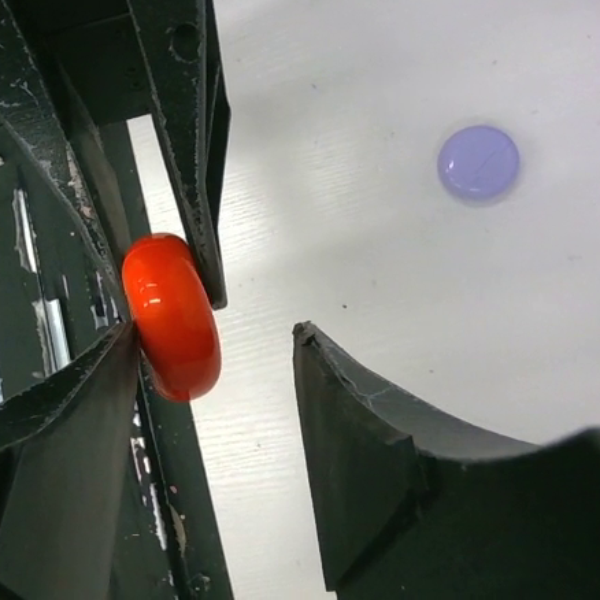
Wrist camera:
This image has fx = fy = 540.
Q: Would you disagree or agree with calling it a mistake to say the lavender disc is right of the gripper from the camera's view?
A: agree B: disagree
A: B
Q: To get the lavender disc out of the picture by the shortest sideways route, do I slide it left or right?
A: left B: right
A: B
